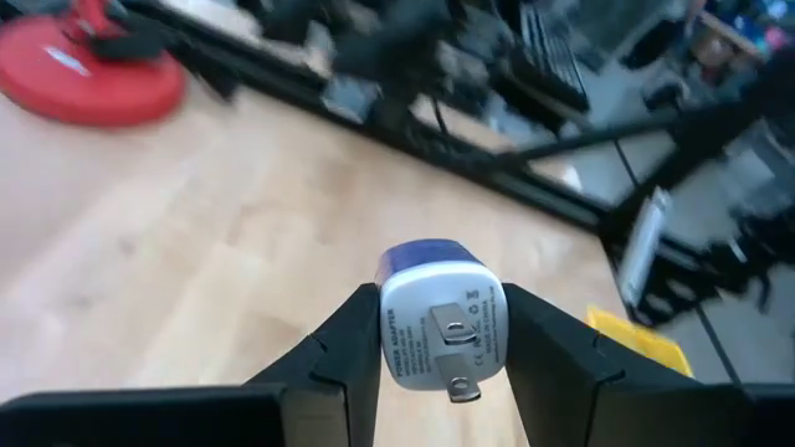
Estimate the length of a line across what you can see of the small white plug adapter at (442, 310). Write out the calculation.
True size ≈ 3.7 cm
Edge pixels: (442, 240), (442, 389)
Apparent size = 389 - 240 = 149 px
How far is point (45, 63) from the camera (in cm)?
34.8
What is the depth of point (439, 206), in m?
0.485
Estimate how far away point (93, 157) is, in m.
0.337
